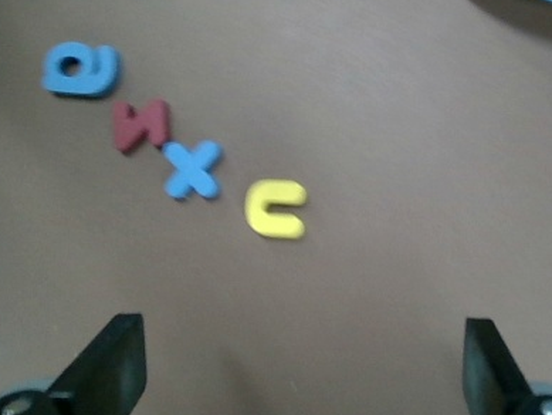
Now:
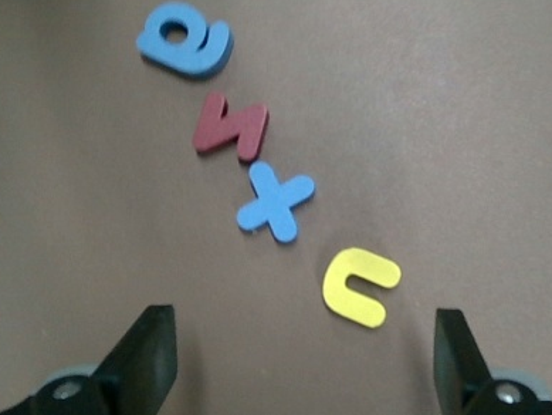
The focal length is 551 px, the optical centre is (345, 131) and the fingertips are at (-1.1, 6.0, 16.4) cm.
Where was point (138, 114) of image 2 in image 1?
[64, 139]
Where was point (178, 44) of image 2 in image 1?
[77, 75]
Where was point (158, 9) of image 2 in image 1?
[50, 52]
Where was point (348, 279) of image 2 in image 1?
[267, 208]
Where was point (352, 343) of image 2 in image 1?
[286, 255]
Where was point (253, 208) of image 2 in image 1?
[176, 179]
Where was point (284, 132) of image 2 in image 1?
[183, 113]
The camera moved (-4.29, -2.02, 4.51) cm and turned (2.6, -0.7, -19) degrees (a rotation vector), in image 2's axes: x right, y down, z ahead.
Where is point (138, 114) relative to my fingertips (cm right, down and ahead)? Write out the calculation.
In image 1: (64, 139)
Lens distortion: small
Without the rotation = (64, 139) rotated by (-2.6, 0.7, 19) degrees = (81, 73)
Parallax in x = 81 − 138 = -57 px
Pixels from centre = 81 − 345 = -264 px
Depth = (focal length × move right − pixels from centre × move ahead) ÷ parallax = (551 × (-4.29) − (-264) × 4.51) ÷ (-57) = (-2363.79 − (-1190.64)) ÷ (-57) = -1173.15 ÷ (-57) = 20.6 cm
Right of the camera = (x − centre x) × depth ÷ focal length = (138 − 345) × 20.6 ÷ 551 = -7.7 cm
Down from the camera = (y − centre y) × depth ÷ focal length = (114 − 131) × 20.6 ÷ 551 = -0.6 cm
Offset = (right, down, depth) − fingertips = (-7.7, -0.6, 20.6) − (-1.1, 6.0, 16.4) = (-6.6, -6.6, 4.2) cm
Between the fingers? no
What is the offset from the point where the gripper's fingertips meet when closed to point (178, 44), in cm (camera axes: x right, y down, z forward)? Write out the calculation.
In image 1: (77, 75)
Lens distortion: small
Without the rotation = (77, 75) rotated by (-2.6, 0.7, 19) degrees = (115, 18)
Parallax in x = 115 − 178 = -63 px
Pixels from centre = 115 − 345 = -230 px
Depth = (focal length × move right − pixels from centre × move ahead) ÷ parallax = (551 × (-4.29) − (-230) × 4.51) ÷ (-63) = (-2363.79 − (-1037.3)) ÷ (-63) = -1326.49 ÷ (-63) = 21.1 cm
Right of the camera = (x − centre x) × depth ÷ focal length = (178 − 345) × 21.1 ÷ 551 = -6.4 cm
Down from the camera = (y − centre y) × depth ÷ focal length = (44 − 131) × 21.1 ÷ 551 = -3.3 cm
Offset = (right, down, depth) − fingertips = (-6.4, -3.3, 21.1) − (-1.1, 6.0, 16.4) = (-5.3, -9.3, 4.7) cm
Between the fingers? no
